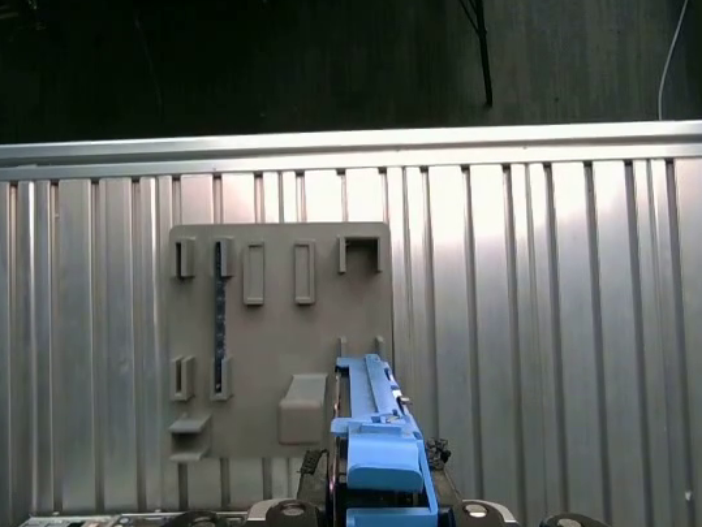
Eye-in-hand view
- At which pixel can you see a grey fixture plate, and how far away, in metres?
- (278, 329), 0.48 meters
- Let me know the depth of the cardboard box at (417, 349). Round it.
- Cardboard box not found.
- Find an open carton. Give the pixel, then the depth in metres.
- Not in the image.
